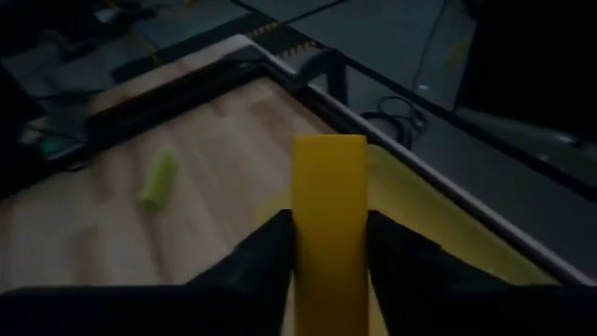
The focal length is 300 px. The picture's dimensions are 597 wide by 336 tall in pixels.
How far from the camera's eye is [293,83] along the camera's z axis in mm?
426

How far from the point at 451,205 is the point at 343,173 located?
15.4 cm

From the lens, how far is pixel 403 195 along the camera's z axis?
0.875 ft

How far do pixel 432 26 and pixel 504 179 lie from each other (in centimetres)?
143.8

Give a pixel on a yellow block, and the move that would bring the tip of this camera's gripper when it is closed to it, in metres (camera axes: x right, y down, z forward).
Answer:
(328, 210), offset (-0.001, -0.005, -0.009)

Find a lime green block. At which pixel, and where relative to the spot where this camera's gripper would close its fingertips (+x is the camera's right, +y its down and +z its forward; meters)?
(158,177), offset (-0.174, -0.009, 0.237)

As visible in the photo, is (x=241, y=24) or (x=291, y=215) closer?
(x=291, y=215)

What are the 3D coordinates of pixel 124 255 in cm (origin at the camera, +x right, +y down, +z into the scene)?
(-17.9, 8.7, 30.6)

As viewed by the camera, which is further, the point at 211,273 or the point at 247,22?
the point at 247,22

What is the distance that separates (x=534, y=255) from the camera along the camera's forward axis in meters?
0.222

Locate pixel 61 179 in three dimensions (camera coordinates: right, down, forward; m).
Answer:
(-0.320, 0.014, 0.401)

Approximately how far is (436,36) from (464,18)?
347 mm

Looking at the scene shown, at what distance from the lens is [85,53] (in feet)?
9.111

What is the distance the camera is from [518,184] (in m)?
1.269

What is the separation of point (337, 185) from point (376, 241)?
0.072 feet

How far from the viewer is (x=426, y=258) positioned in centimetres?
6.9

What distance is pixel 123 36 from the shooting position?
115.18 inches

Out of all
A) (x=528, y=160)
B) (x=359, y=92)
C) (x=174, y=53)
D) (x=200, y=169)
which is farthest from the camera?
(x=174, y=53)

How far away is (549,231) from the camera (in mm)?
1125
